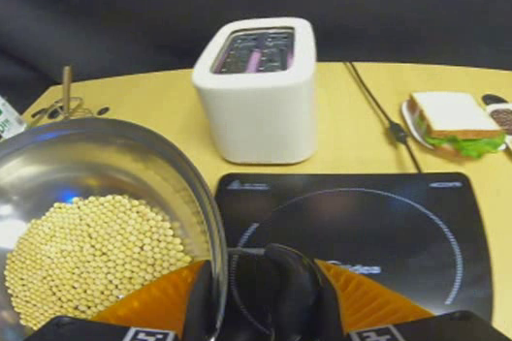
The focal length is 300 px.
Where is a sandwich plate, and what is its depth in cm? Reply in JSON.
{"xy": [455, 120], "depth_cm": 30.2}
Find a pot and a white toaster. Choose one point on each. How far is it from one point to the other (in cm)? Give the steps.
Pot: at (52, 167), depth ≈ 21.0 cm
White toaster: at (256, 88), depth ≈ 26.0 cm
Gap in the image plane ≈ 19.6 cm
Depth gap = 26.0 - 21.0 = 5.0 cm
Distance = √(gap in the image plane² + depth gap²) = √(19.6² + 5.0²) = 20.2 cm
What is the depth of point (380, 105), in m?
0.415
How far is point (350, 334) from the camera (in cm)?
6.8
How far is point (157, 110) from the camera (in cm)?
48.0
